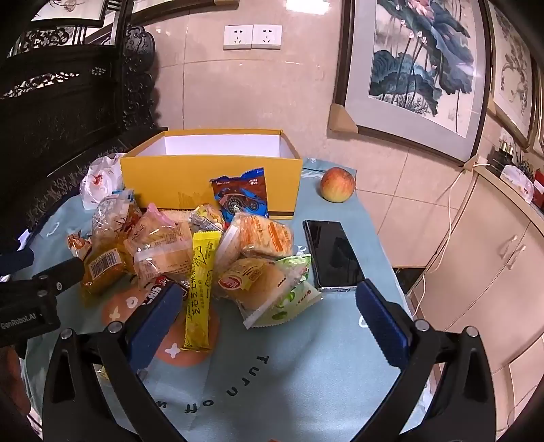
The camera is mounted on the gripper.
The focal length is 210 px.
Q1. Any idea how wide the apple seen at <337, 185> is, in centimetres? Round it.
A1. I'd estimate 8 centimetres.

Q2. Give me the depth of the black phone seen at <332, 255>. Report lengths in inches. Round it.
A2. I'd say 12 inches.

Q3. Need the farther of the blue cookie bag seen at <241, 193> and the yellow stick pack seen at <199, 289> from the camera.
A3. The blue cookie bag is more distant.

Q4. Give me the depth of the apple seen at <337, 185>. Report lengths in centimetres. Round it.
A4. The depth is 42 centimetres.

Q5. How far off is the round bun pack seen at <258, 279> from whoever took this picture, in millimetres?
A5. Close to 195 millimetres.

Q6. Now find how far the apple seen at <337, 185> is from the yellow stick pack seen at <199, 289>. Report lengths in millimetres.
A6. Close to 344 millimetres.

